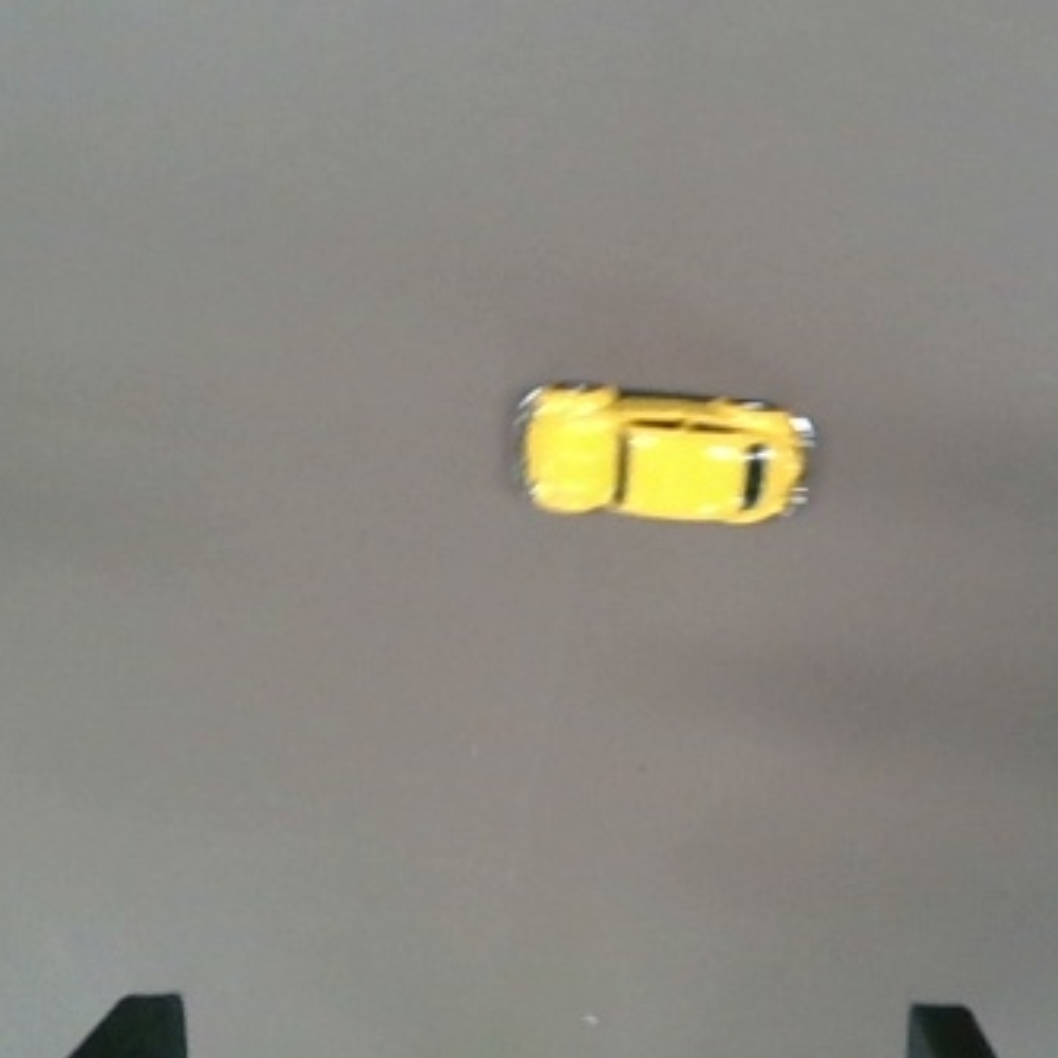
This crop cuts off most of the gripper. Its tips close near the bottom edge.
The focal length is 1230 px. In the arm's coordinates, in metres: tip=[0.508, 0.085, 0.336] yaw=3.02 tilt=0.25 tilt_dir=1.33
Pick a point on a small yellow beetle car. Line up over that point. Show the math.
Small yellow beetle car: at (654, 454)
Going straight down, the gripper lands at: (624, 447)
Offset right in the image ≈ 0.010 m
Offset up in the image ≈ -0.003 m
Image right, in the arm's axes = (cos(yaw), sin(yaw)) = (cos(3.02), sin(3.02)) = (-0.993, 0.121)
Image up, in the arm's axes = (-sin(yaw), cos(yaw)) = (-0.121, -0.993)
Move = offset right × image right + offset up × image up = 0.010 × (-0.993, 0.121) + (-0.003) × (-0.121, -0.993) = (-0.010, 0.004) m
New position = tip + move = (0.508, 0.085) + (-0.010, 0.004) = (0.498, 0.089) m
Distance to move = √((-0.010)² + 0.004²) = 0.011 m
Lined up before the move (within 0.02 m)? 0.011 < 0.02, so yes
